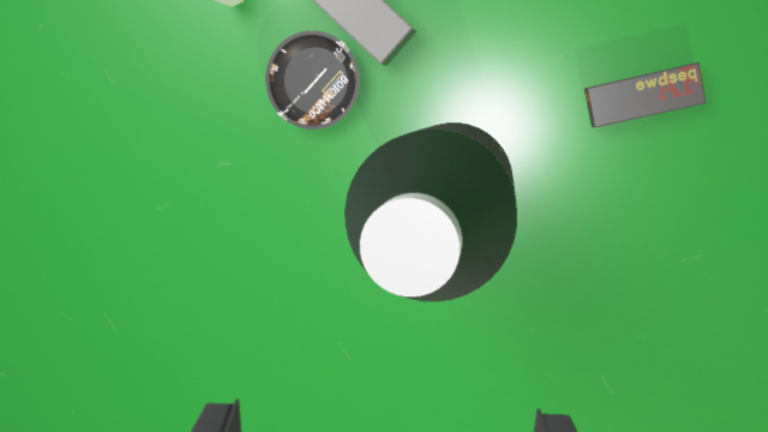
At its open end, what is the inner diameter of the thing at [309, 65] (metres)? 0.050
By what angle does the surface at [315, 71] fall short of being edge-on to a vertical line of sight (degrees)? 90
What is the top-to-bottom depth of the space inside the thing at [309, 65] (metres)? 0.008
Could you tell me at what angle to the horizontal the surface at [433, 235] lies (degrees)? 0
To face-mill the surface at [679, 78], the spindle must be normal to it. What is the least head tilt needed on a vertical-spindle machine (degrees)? 0
